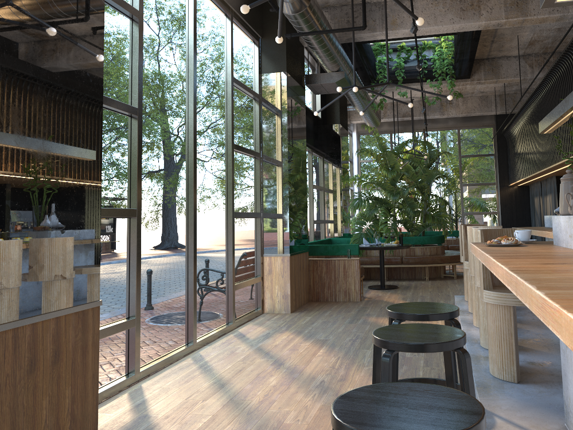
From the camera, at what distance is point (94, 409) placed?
10.2 feet

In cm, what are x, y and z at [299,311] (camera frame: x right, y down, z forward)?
(19, 129, 702)

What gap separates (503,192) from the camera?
13.5 m

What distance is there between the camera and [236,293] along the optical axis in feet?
20.6

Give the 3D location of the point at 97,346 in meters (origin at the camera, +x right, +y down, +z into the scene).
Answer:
(-1.08, 0.75, 3.12)

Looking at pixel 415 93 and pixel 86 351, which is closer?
pixel 86 351

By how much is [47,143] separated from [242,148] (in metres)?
3.75

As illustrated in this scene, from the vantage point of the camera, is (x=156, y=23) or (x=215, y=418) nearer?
(x=215, y=418)

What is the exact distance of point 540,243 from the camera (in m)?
2.77

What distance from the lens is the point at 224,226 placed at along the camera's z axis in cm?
596

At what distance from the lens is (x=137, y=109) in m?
4.19

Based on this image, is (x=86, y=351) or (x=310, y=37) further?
(x=310, y=37)

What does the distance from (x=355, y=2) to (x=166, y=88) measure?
3892 millimetres

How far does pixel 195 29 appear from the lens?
16.9 ft

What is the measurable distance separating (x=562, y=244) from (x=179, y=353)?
353 cm

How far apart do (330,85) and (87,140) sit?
5.43 m

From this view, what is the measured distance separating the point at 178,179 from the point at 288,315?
2.66 metres

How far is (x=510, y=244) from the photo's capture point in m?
2.51

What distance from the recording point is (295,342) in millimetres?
5245

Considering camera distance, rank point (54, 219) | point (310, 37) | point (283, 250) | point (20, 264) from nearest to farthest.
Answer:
point (20, 264)
point (54, 219)
point (310, 37)
point (283, 250)

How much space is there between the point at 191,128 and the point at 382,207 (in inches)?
241

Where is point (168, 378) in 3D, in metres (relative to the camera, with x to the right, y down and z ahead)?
(-0.92, 1.28, 4.26)

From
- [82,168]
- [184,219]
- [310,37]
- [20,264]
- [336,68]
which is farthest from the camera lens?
[336,68]
